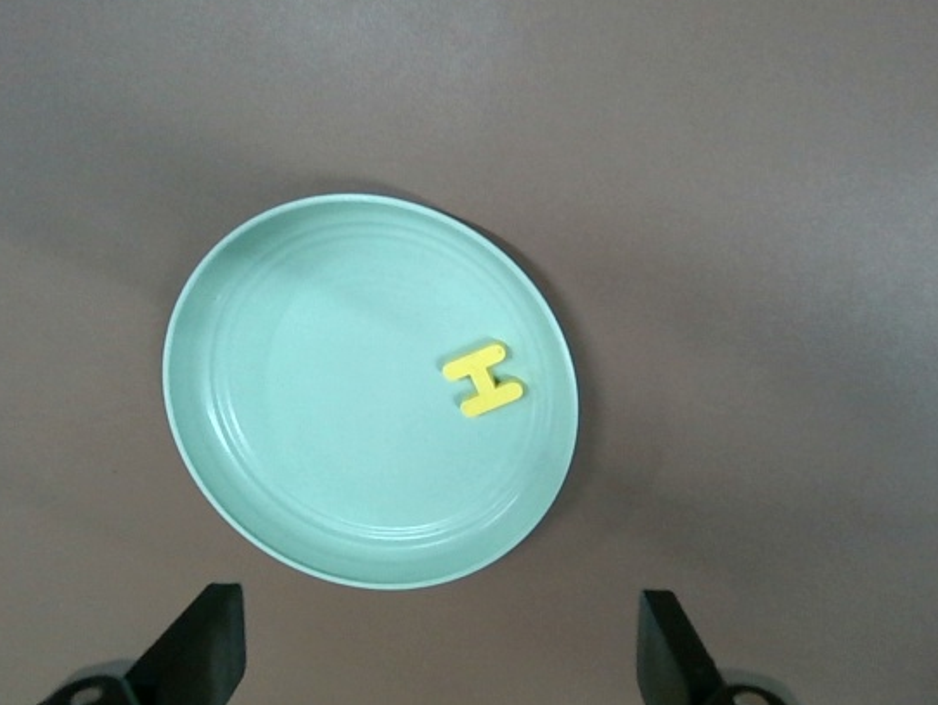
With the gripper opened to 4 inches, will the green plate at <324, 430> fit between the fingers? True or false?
false
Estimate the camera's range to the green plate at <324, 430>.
Roughly 0.347 meters from the viewpoint.
